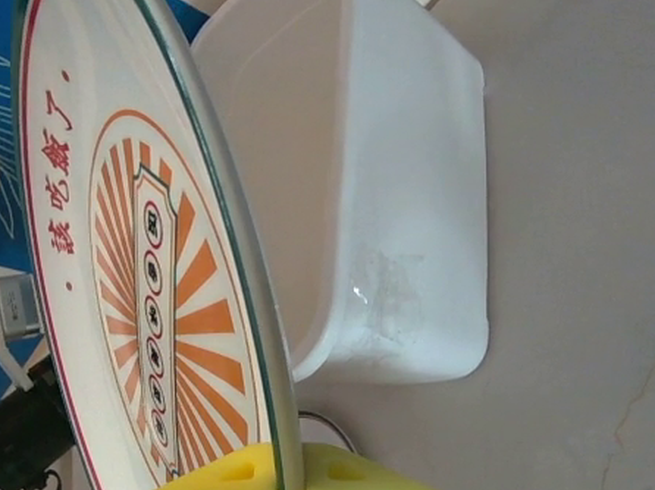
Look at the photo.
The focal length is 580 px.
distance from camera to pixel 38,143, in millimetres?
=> 180
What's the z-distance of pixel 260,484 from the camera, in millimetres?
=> 75
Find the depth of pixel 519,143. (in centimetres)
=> 45.7
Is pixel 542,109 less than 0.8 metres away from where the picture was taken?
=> Yes.
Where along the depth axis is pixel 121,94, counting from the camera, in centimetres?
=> 13.3
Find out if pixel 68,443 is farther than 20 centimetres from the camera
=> Yes.
